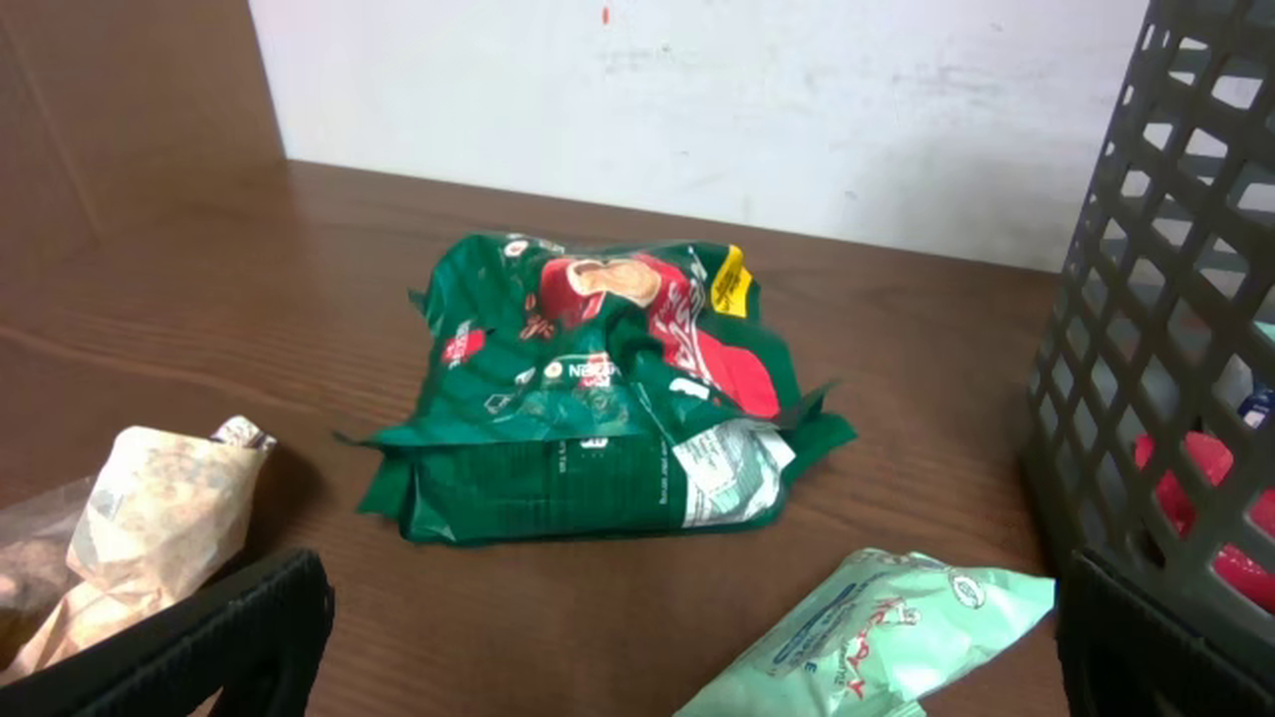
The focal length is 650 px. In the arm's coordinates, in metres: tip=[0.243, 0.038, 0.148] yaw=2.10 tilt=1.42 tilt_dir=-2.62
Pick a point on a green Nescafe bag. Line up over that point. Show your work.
Green Nescafe bag: pixel (612, 419)
Going straight down, the gripper lands: below the image
Error right in the image ~ -0.007 m
Error up in the image ~ 0.152 m
Image right, in the arm's axes = (cos(yaw), sin(yaw)) = (cos(2.10), sin(2.10)) = (-0.505, 0.863)
Image up, in the arm's axes = (-sin(yaw), cos(yaw)) = (-0.863, -0.505)
Move = error right * image right + error up * image up = -0.007 * (-0.505, 0.863) + 0.152 * (-0.863, -0.505) = (-0.128, -0.083) m
Goal = tip + move = (0.243, 0.038) + (-0.128, -0.083) = (0.115, -0.045) m
Length of the move = sqrt((-0.128)**2 + (-0.083)**2) = 0.153 m
Lined up before moving (within 0.02 m)? 0.153 >= 0.02, so no
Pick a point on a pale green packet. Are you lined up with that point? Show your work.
Pale green packet: pixel (905, 620)
Going straight down, the gripper lands: below the image
Error right in the image ~ 0.095 m
Error up in the image ~ 0.069 m
Image right, in the arm's axes = (cos(yaw), sin(yaw)) = (cos(2.10), sin(2.10)) = (-0.505, 0.863)
Image up, in the arm's axes = (-sin(yaw), cos(yaw)) = (-0.863, -0.505)
Move = error right * image right + error up * image up = 0.095 * (-0.505, 0.863) + 0.069 * (-0.863, -0.505) = (-0.108, 0.047) m
Goal = tip + move = (0.243, 0.038) + (-0.108, 0.047) = (0.135, 0.085) m
Length of the move = sqrt((-0.108)**2 + 0.047**2) = 0.118 m
Lined up (within 0.02 m)? 0.118 >= 0.02, so no
